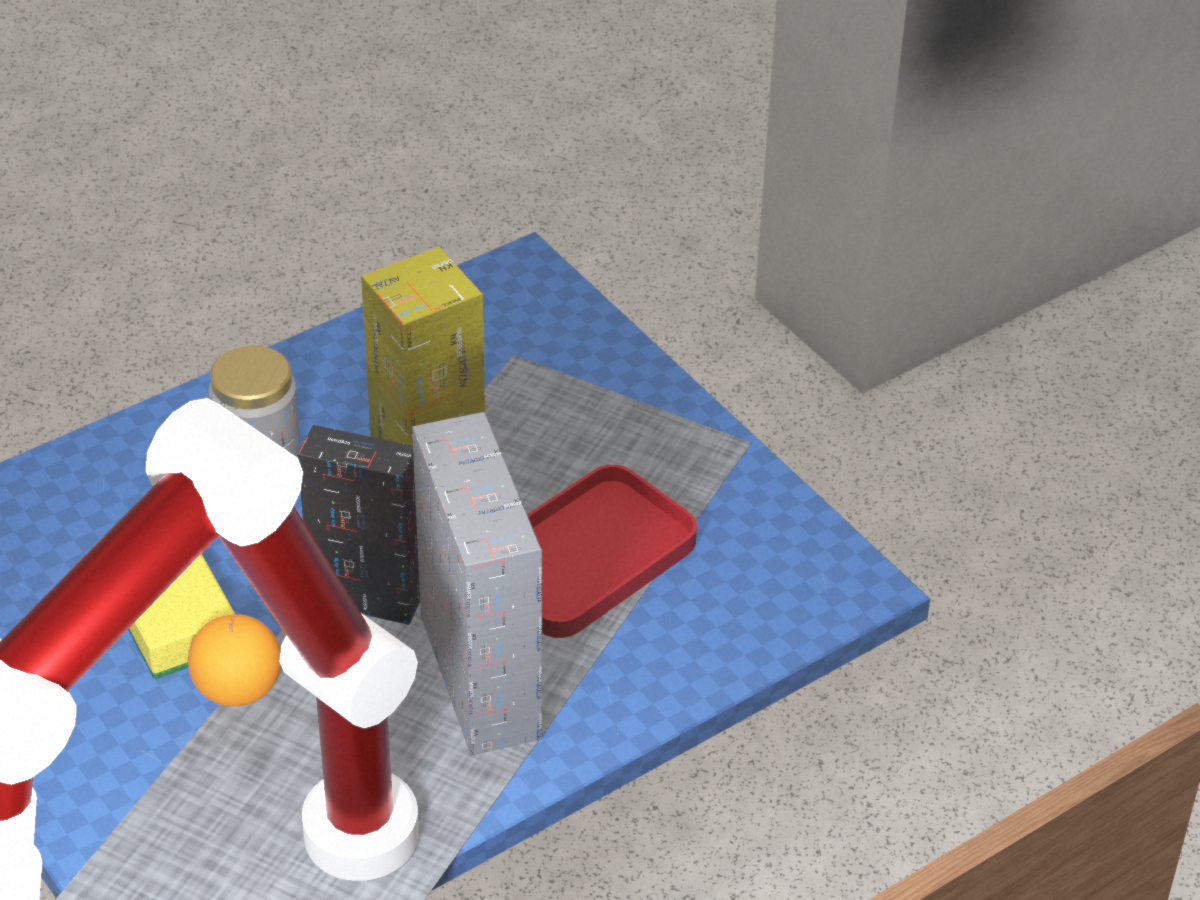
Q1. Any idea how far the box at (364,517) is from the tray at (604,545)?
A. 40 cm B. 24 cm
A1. B.

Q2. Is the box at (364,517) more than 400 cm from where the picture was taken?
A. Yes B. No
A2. B.

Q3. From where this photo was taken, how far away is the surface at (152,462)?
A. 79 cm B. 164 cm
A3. B.

